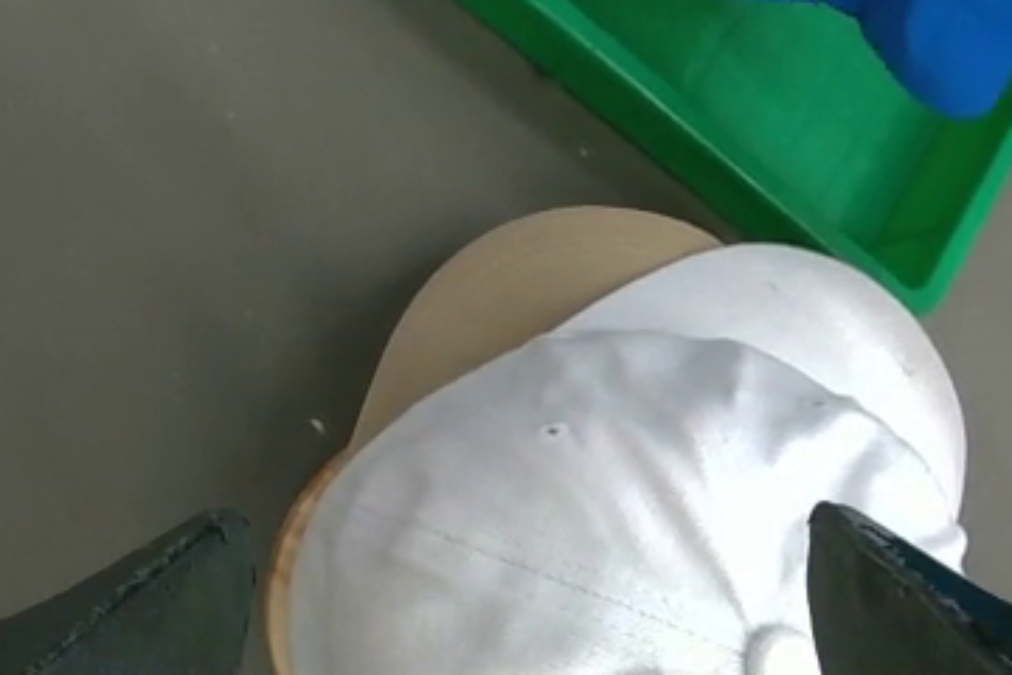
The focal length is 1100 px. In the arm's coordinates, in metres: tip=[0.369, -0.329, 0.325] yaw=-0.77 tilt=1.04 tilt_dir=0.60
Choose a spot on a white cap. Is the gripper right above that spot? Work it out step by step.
White cap: at (549, 670)
Where the gripper would land: (381, 539)
Offset right in the image ≈ 0.029 m
Offset up in the image ≈ -0.027 m
Image right, in the arm's axes = (cos(yaw), sin(yaw)) = (cos(-0.77), sin(-0.77)) = (0.718, -0.696)
Image up, in the arm's axes = (-sin(yaw), cos(yaw)) = (0.696, 0.718)
Move = offset right × image right + offset up × image up = 0.029 × (0.718, -0.696) + (-0.027) × (0.696, 0.718) = (0.002, -0.040) m
New position = tip + move = (0.369, -0.329) + (0.002, -0.040) = (0.371, -0.369) m
Length of the move = √(0.002² + (-0.040)²) = 0.040 m
Lined up (within 0.02 m)? 0.040 ≥ 0.02, so no
